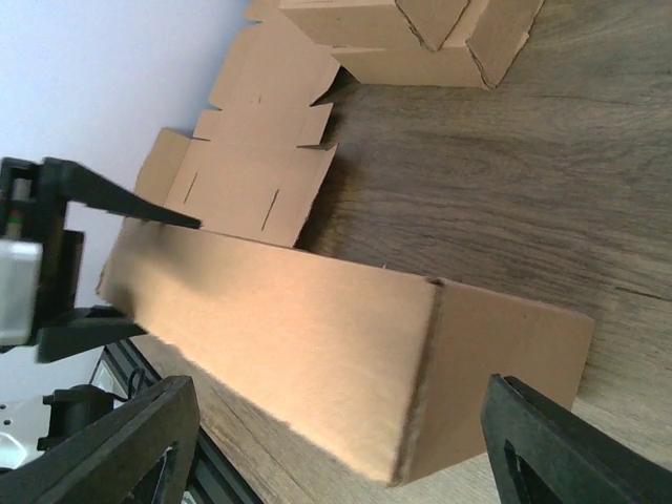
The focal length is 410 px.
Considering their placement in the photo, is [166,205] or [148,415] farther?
[166,205]

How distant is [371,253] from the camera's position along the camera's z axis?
0.41 metres

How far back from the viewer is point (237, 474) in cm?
44.5

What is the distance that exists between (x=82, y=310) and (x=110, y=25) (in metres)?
0.64

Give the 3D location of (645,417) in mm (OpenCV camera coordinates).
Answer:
(182, 97, 237)

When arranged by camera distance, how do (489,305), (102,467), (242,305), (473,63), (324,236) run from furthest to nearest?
(324,236) → (473,63) → (242,305) → (489,305) → (102,467)

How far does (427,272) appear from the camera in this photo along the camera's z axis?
1.190 ft

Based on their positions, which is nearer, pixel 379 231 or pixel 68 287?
pixel 68 287

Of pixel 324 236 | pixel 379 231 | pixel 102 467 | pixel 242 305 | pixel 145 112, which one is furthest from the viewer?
pixel 145 112

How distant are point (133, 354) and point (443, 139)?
0.60 m

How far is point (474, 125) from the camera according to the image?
1.236 ft

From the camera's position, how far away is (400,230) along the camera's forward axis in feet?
1.30

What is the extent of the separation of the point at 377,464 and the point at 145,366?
62.6 centimetres

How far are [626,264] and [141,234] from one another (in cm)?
31.3

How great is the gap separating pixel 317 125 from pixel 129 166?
41.9 cm

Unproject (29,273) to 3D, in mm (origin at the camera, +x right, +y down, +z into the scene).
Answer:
(-127, 9, 170)

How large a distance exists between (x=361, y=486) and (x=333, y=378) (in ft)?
0.86

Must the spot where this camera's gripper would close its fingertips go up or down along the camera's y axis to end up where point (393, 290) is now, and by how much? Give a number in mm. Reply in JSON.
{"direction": "up", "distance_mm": 23}

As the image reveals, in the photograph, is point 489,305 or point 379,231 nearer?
point 489,305

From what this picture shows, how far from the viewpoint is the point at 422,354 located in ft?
0.38

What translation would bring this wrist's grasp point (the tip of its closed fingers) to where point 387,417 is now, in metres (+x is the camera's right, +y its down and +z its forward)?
(0.014, 0.013, 0.022)

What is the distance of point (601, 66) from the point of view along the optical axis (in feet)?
1.03

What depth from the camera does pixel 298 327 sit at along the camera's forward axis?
0.15m

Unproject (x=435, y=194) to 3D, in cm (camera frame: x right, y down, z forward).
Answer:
(9.4, -5.3, 38.2)

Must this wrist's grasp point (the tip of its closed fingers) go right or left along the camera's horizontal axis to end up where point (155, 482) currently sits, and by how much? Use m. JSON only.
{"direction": "left", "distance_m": 0.038}

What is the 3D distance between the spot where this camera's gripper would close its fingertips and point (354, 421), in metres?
0.03

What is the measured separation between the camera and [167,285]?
0.22 meters
